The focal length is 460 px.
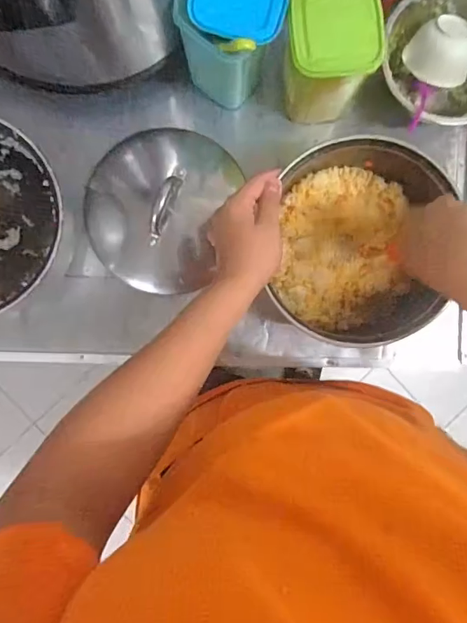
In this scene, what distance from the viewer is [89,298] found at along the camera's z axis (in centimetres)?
63.8

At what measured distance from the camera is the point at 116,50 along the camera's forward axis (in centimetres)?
58.8

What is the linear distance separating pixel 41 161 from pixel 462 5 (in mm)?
576

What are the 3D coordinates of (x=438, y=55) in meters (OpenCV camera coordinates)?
(0.258, -0.322, 0.567)

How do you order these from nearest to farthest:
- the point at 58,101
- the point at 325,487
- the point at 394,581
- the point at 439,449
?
the point at 394,581
the point at 325,487
the point at 439,449
the point at 58,101

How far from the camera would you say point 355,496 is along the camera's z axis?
0.898 ft

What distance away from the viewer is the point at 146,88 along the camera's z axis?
24.99 inches

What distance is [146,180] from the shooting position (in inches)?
26.55

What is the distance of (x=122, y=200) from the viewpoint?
66.5cm

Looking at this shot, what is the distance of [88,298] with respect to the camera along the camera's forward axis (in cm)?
63.8

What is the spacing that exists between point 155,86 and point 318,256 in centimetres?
32.5

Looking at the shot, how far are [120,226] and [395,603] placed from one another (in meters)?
0.579

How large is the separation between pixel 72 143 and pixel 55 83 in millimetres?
81

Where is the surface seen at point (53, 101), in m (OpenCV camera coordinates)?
(-0.247, -0.288, 0.636)

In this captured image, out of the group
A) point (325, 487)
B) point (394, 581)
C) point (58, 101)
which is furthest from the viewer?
point (58, 101)

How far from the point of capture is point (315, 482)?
0.291 m

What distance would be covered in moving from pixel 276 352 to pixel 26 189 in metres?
0.406

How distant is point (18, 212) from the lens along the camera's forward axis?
2.070ft

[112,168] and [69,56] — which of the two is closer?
[69,56]

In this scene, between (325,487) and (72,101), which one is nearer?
(325,487)

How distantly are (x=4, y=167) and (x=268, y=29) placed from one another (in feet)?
1.270

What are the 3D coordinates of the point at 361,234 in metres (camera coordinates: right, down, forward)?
(0.170, -0.102, 0.604)

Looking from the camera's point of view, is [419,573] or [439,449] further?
[439,449]
